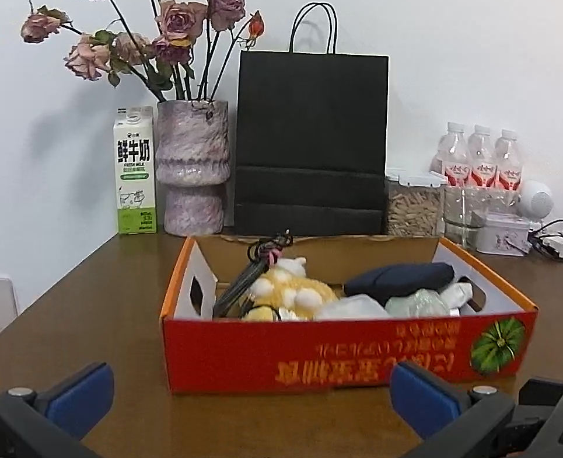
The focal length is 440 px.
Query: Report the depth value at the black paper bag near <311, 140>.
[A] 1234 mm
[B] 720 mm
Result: [B]
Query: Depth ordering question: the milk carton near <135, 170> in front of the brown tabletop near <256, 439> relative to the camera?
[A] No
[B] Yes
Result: [A]
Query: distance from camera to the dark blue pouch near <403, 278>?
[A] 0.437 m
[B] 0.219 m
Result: [A]
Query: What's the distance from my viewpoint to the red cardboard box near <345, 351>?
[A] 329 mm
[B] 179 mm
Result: [A]
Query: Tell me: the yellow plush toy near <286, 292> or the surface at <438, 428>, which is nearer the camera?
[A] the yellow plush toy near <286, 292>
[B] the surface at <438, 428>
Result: [B]
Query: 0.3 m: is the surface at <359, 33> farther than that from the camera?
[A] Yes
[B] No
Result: [A]
